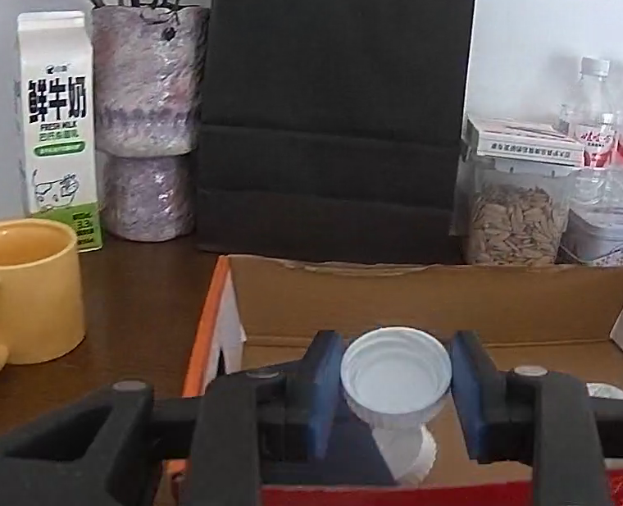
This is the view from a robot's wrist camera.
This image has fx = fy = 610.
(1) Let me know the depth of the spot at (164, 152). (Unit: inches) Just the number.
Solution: 23.1
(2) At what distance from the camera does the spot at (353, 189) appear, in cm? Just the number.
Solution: 59.4
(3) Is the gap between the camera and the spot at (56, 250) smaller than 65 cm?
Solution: yes
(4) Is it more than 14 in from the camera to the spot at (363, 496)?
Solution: no
